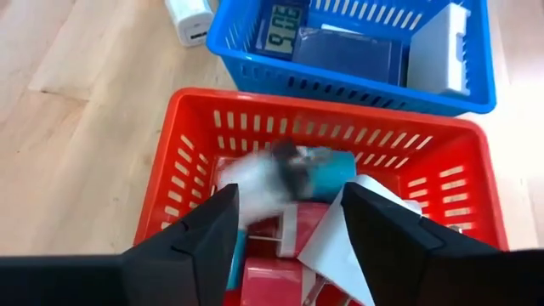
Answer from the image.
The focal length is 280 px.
Along the line the hand is pointing, how far ahead of the fingertips does the red basket at (422, 152) lie in centimetres?

approximately 5.2 cm

How far left or right of the fingertips is the blue basket at (263, 75) in centimetres?

1.4 cm to the left

For this image, determine the depth of the charger. Report lengths in centimetres.

approximately 18.9 cm

distance from camera to the blue basket at (263, 75) in centimetres?

approximately 15.3 cm

